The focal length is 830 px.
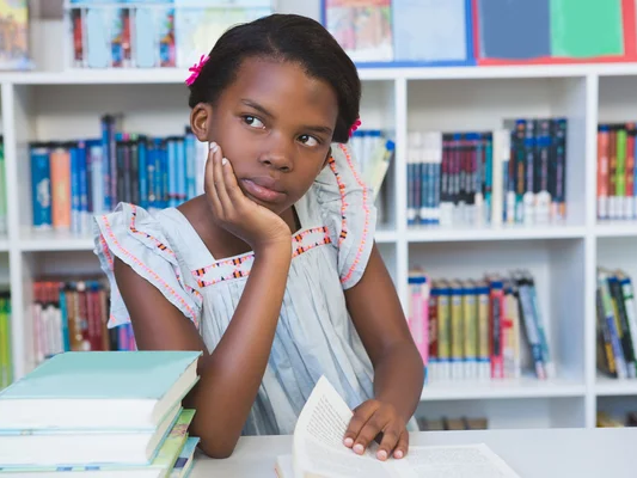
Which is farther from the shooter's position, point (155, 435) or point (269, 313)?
point (269, 313)

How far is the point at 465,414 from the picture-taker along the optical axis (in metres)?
2.59

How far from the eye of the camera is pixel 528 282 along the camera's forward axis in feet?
7.82

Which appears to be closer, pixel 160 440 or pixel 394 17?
pixel 160 440

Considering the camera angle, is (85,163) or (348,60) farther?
(85,163)

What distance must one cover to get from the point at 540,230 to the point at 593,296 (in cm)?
24

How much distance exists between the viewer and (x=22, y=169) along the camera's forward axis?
86.4 inches

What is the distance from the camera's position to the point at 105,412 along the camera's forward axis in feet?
2.26

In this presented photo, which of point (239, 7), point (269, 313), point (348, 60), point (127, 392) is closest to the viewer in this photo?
point (127, 392)

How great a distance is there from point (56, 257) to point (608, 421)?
1710 mm

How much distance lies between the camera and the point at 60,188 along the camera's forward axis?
2269 millimetres

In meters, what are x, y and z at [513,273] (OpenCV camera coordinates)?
(0.58, 0.10, 2.46)

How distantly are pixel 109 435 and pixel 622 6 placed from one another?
2.01 metres

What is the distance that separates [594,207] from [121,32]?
1331mm

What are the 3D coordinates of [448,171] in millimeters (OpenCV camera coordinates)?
(365, -189, 2309)

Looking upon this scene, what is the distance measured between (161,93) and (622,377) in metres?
1.55

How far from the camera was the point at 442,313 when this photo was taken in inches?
92.0

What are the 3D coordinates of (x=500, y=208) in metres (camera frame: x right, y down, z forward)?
(0.51, -0.09, 2.31)

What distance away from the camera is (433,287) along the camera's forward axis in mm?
2367

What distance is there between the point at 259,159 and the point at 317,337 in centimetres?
32

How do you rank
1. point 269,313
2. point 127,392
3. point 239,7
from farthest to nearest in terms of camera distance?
1. point 239,7
2. point 269,313
3. point 127,392

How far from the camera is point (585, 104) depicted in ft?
7.17

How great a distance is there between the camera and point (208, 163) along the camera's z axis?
1122 millimetres
